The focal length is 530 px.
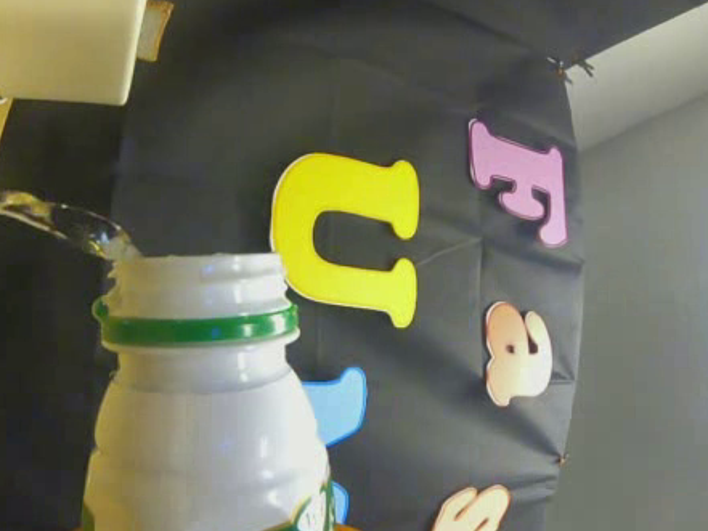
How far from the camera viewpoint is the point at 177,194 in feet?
2.77

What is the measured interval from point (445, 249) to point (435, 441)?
463mm

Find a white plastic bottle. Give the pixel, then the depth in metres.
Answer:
(206, 496), 0.082 metres

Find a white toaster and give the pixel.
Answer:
(65, 18)

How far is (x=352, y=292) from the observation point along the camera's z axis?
0.98 metres

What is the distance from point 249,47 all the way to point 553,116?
3.296 ft

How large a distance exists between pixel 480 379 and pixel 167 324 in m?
1.11

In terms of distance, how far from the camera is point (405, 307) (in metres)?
1.04

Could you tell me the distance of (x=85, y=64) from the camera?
1.538 feet

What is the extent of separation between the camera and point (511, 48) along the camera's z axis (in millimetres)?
1496

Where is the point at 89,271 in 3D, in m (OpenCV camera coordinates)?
(-0.407, 0.005, 0.743)

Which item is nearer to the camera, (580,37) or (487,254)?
(487,254)

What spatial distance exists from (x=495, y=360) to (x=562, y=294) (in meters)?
0.35

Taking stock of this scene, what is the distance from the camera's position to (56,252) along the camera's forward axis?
72.1 cm

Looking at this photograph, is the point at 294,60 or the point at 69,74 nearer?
the point at 69,74

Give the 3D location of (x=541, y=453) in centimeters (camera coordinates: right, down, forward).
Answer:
(50.0, 51.3, 119.7)

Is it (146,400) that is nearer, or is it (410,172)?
(146,400)

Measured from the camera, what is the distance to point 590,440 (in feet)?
6.16

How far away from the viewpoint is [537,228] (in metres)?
1.35
